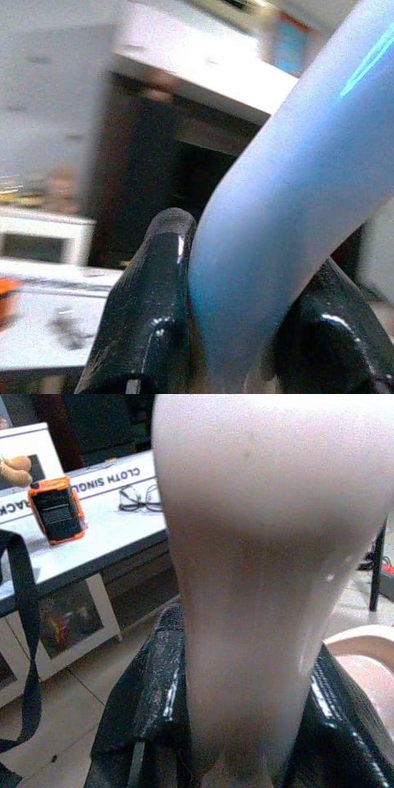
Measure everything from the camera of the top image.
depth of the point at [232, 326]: 6.1 cm
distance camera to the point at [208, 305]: 6.1 cm
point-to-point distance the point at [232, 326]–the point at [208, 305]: 0.6 cm
